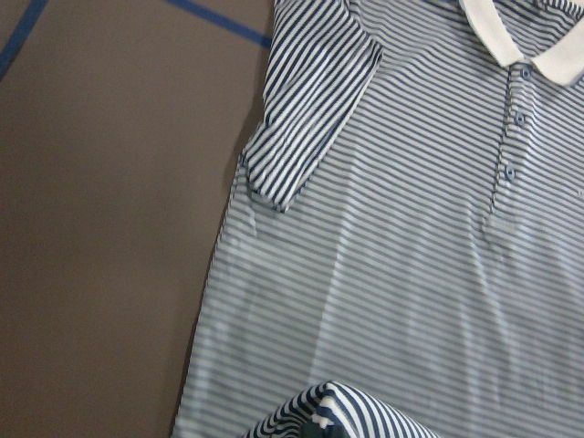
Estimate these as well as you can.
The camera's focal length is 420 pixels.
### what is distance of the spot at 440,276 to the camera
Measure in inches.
14.1 inches

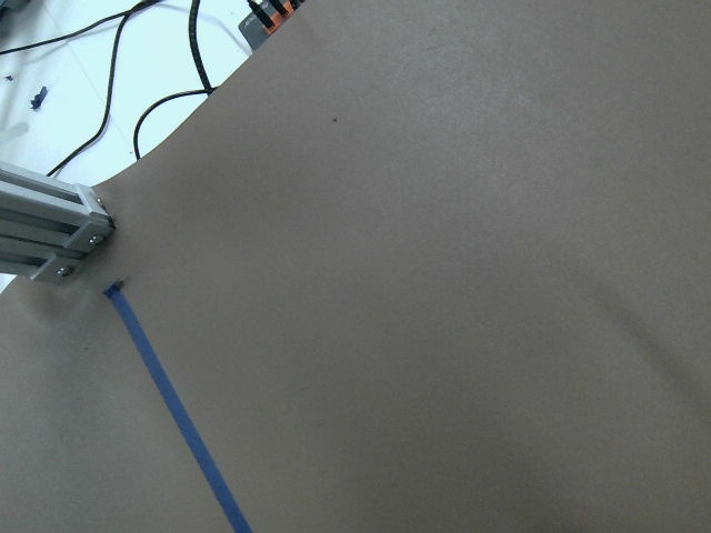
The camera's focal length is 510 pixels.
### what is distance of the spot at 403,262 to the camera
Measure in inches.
11.2 inches

